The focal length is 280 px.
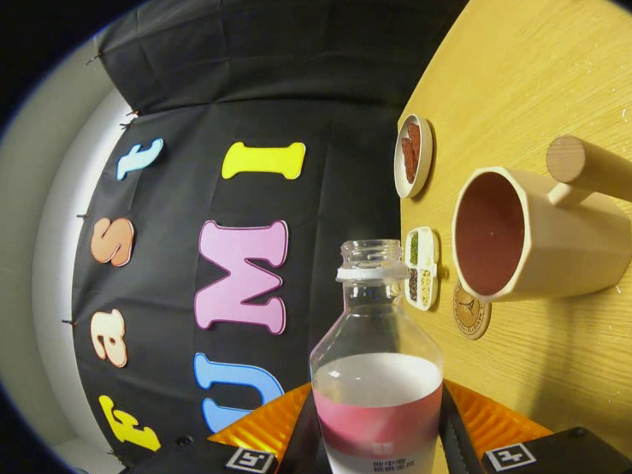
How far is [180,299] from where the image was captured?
80.2 centimetres

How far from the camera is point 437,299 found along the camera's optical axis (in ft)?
1.372

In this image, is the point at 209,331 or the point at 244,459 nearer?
the point at 244,459

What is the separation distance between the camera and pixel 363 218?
0.826m

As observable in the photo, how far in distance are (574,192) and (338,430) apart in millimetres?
155

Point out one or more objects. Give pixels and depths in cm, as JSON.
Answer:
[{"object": "cup", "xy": [538, 239], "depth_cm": 8.6}, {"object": "wooden bench", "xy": [598, 363], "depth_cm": 8.9}, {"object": "uncapped bottle", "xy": [376, 380], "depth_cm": 9.2}]

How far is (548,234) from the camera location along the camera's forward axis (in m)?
0.086

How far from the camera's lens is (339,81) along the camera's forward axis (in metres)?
0.938

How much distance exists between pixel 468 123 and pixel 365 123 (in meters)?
0.681

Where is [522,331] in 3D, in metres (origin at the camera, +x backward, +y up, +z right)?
(-0.186, -0.094, 0.181)

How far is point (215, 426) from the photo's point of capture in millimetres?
641

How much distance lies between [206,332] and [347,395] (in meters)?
0.784

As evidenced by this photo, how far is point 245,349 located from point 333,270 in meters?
0.363

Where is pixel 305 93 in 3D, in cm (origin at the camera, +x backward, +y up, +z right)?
(-101.2, 67.0, -8.0)

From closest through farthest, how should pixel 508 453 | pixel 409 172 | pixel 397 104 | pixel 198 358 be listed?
pixel 508 453 → pixel 409 172 → pixel 198 358 → pixel 397 104

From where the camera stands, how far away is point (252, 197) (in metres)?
0.895

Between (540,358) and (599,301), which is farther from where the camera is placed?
(540,358)

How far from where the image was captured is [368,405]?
3.44 inches
